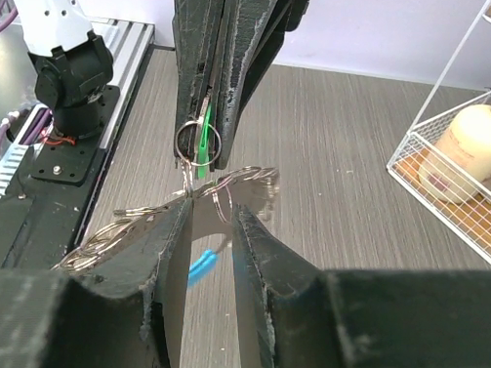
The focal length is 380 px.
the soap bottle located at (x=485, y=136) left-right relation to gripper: right
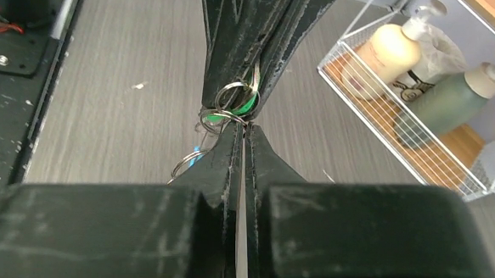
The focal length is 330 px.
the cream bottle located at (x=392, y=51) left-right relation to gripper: right
